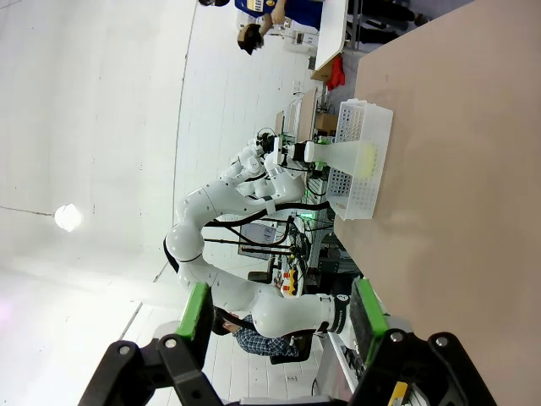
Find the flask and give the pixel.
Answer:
(356,156)

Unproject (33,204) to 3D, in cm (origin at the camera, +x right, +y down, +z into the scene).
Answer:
(-378.6, -6.2, 379.6)

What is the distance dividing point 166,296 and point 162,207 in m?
1.297

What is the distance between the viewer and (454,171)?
41.5 cm

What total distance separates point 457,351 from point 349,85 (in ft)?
13.263

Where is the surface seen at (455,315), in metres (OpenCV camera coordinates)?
(0.266, 0.155, 0.370)

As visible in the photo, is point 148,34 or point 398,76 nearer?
point 398,76

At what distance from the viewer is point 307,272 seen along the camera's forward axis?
224.4 centimetres

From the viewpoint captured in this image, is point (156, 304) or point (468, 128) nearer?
point (468, 128)

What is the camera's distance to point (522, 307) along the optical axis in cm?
24.7

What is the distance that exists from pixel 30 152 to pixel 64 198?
0.935m

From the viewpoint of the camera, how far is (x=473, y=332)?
1.055 feet

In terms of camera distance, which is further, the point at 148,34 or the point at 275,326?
the point at 148,34

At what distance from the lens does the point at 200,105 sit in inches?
152.37

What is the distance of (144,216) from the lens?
4.207 m

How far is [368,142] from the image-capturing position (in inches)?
25.81

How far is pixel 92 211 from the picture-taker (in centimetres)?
405.7

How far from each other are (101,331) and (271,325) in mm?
2757
